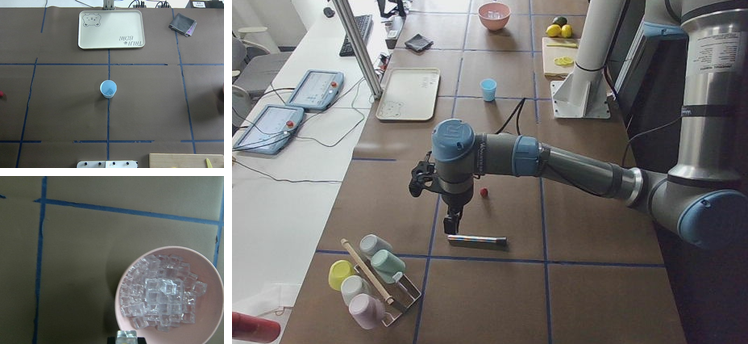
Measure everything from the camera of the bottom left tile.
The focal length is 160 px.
- Let me know the depth of the ice at (x=159, y=295). Round it. Answer in a sentence.
- It's about 0.32 meters away.
- What's the range from the camera to pixel (x=43, y=227)? Round it. Tell me briefly.
- 0.34 meters or so.
- depth of pixel (x=148, y=311)
Round it. Tell me briefly.
- About 0.33 meters from the camera.
- What distance is pixel (x=170, y=301) from the camera at? Round it. Answer in a sentence.
- It's about 0.33 meters away.
- Where along the depth axis is pixel (x=52, y=301), counting from the camera? Round it. Tell me briefly.
- About 0.36 meters from the camera.
- distance camera pixel (x=48, y=221)
Round it. Tell me briefly.
- About 0.34 meters from the camera.
